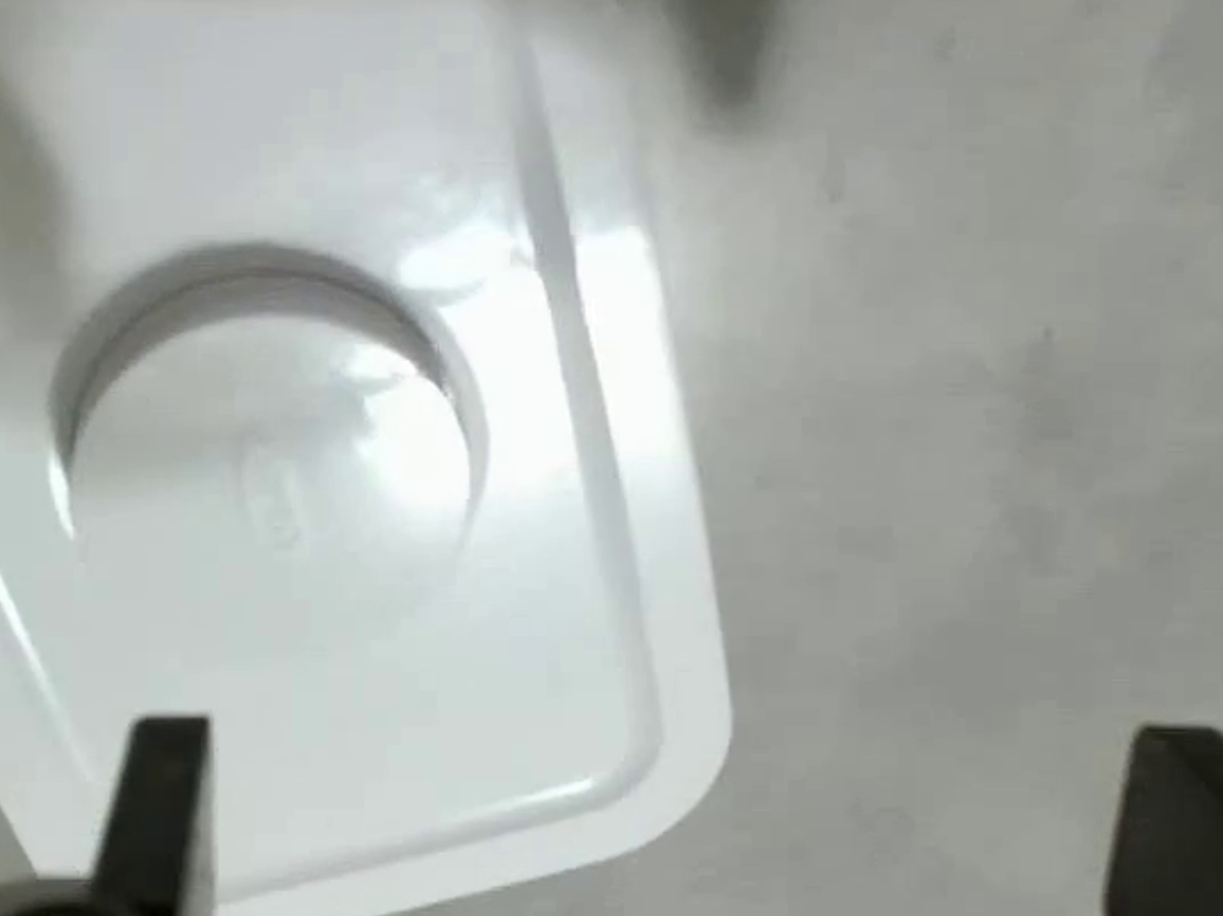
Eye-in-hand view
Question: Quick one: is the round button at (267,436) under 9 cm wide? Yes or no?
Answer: Yes.

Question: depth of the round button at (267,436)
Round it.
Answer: Around 20 cm.

